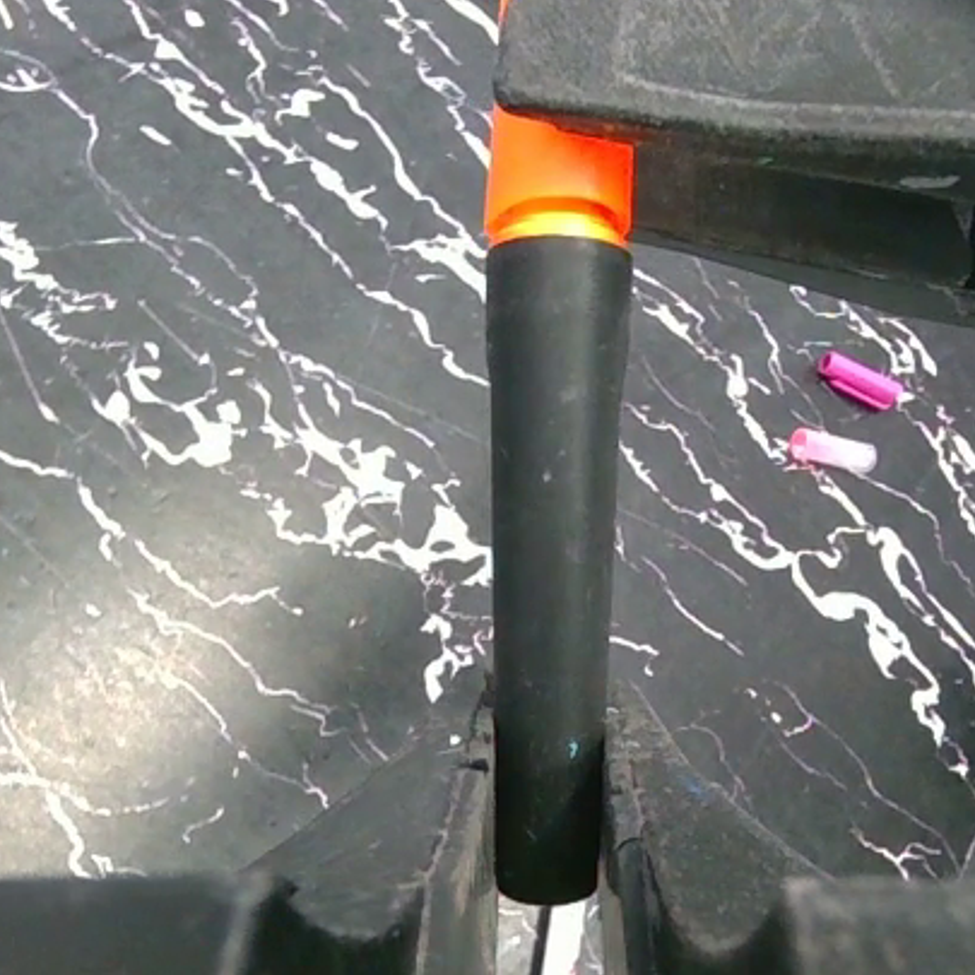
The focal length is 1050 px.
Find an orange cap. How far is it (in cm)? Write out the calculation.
Position in the image: (559, 181)
Endpoints: (488, 176), (635, 185)
Size in pixels = √((635 − 488)² + (185 − 176)²) = 147 px
Physical size ≈ 1.6 cm
Depth = focal length × physical size / size in pixels = 1050 × 1.6 / 147 = 11.4 cm
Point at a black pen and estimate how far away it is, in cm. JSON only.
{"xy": [557, 562], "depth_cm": 11.3}
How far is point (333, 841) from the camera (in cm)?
8.7
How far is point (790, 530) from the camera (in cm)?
43.6
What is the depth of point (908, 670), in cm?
44.1
